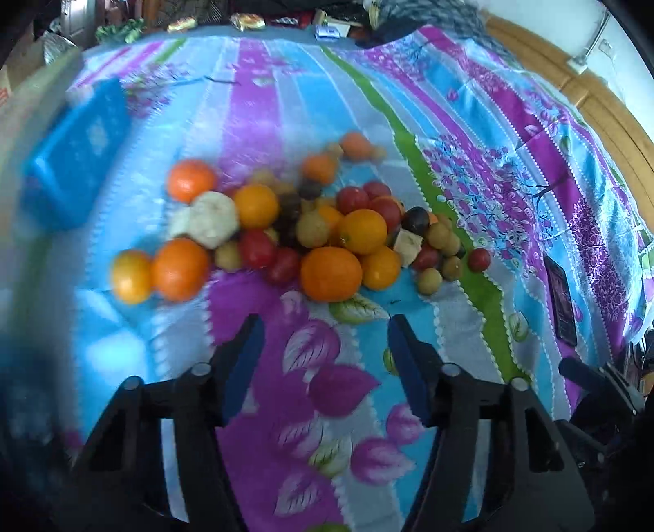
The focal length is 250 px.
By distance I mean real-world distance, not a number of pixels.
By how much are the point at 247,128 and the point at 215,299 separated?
21.5 cm

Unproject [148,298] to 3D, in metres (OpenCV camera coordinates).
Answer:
(-0.122, 0.026, 0.145)

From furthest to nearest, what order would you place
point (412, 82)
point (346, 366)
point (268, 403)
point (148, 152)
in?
point (412, 82) → point (148, 152) → point (346, 366) → point (268, 403)

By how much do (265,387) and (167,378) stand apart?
0.214ft

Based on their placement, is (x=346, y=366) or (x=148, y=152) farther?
(x=148, y=152)

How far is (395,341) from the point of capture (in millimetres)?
106

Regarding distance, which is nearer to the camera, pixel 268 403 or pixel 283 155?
pixel 268 403

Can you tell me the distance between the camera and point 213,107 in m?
0.274

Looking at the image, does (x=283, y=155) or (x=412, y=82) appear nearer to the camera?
(x=283, y=155)

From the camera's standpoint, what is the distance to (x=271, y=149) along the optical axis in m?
0.259

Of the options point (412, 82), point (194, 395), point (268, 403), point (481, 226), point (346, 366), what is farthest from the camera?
point (412, 82)

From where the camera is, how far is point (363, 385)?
15.9cm

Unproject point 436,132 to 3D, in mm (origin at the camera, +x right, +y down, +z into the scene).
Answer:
(223, -249, 409)

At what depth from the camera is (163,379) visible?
12.3 cm

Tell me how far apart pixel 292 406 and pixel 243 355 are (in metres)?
0.081

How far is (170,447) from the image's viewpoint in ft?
0.328

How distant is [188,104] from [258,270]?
27.9cm

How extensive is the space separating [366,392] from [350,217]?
12.5 centimetres

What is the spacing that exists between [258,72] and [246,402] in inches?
19.92

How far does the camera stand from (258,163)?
0.791ft

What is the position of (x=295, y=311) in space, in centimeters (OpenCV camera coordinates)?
(-1.9, 3.6, 17.6)

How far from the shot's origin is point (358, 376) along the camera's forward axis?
16.2cm

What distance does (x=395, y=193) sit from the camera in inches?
10.93
